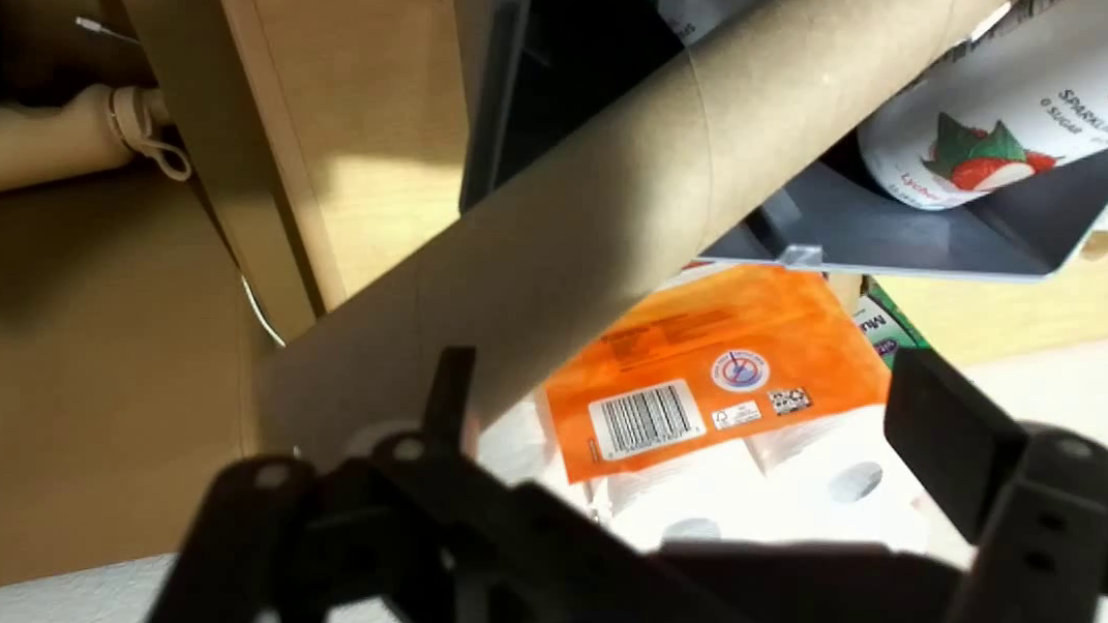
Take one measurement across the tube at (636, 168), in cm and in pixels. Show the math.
Actual size ≈ 4.4 cm
Edges: (598, 116), (698, 251)
Size in pixels = √((698 − 598)² + (251 − 116)²) = 168 px
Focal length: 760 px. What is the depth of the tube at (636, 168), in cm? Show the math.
Distance from the camera = focal length × actual size / size in pixels = 760 × 4.4 / 168 = 19.9 cm
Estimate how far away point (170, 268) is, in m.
0.798
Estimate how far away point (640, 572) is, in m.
0.082
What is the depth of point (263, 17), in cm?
52.6
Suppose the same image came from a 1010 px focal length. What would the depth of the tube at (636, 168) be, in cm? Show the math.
Distance from the camera = focal length × actual size / size in pixels = 1010 × 4.4 / 168 = 26.5 cm
